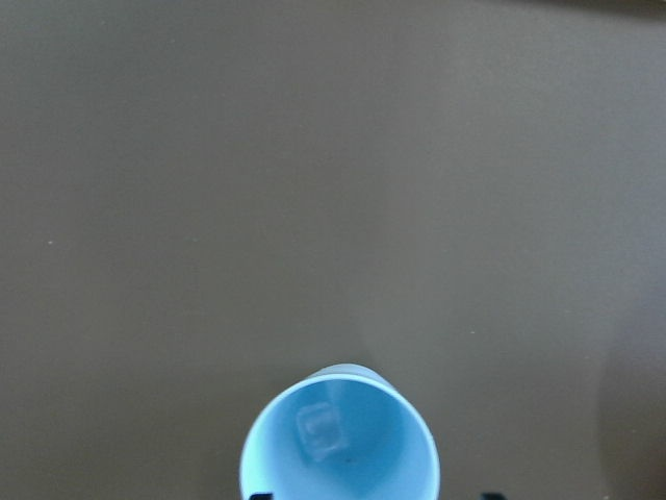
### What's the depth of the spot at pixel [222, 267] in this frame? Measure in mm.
277 mm

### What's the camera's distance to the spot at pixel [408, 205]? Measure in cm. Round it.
28 cm

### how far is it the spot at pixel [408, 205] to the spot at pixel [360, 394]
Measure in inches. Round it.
4 in

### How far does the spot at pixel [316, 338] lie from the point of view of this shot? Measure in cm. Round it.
27 cm

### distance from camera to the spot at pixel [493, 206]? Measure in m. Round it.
0.28 m

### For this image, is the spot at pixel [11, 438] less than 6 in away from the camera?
No

